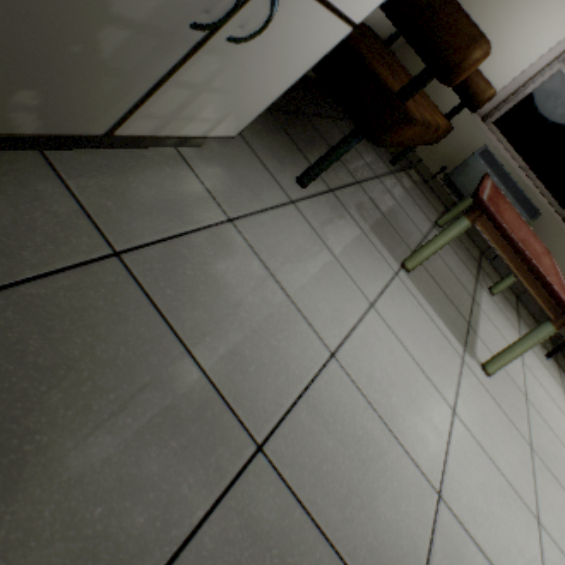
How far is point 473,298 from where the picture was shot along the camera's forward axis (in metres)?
3.43

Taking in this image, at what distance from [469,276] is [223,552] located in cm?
311

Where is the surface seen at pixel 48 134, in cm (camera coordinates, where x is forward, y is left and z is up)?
(111, 44, 29)

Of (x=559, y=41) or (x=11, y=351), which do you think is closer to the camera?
(x=11, y=351)

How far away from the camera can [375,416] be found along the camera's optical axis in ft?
5.38

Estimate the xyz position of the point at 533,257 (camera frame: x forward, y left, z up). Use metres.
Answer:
(2.50, -1.21, 0.11)

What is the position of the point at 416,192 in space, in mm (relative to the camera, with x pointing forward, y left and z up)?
(4159, -1059, 704)

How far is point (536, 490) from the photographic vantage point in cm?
224

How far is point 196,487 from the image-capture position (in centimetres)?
105

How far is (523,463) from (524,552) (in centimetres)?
54

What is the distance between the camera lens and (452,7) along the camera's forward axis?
183 cm

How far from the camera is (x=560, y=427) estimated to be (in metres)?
3.13

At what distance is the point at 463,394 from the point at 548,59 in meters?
3.32

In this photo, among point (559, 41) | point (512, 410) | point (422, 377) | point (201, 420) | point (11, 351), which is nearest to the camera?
point (11, 351)

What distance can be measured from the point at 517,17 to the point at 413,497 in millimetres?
4157

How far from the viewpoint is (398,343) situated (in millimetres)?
2080

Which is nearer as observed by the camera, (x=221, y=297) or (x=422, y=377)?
(x=221, y=297)

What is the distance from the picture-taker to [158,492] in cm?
100

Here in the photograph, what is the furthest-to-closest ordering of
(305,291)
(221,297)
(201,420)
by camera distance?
1. (305,291)
2. (221,297)
3. (201,420)

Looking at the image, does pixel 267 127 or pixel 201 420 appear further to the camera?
pixel 267 127

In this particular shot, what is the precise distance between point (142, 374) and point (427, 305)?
1.78 metres

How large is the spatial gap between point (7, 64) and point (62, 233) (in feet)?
1.24

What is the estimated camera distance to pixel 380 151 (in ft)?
13.4
